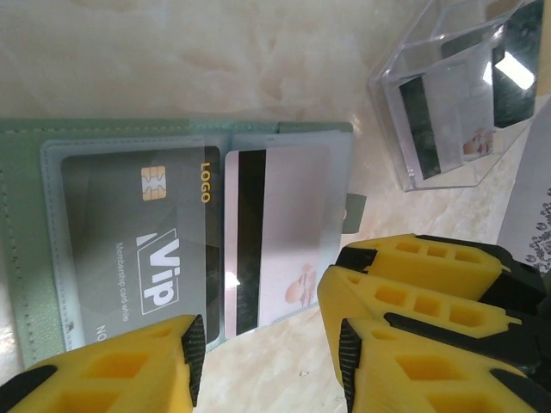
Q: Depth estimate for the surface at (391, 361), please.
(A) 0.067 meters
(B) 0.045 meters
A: (A) 0.067 meters
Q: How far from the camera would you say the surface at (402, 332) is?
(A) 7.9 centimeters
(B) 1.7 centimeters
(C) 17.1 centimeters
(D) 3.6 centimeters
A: (A) 7.9 centimeters
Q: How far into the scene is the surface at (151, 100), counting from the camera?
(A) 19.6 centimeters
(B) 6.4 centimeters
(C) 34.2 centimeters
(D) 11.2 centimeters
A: (D) 11.2 centimeters
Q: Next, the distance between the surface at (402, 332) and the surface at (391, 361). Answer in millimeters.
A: 15 millimeters
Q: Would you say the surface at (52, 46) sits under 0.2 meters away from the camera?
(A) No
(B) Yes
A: (B) Yes
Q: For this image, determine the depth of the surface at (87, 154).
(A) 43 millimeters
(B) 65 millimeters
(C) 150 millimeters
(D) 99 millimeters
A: (D) 99 millimeters
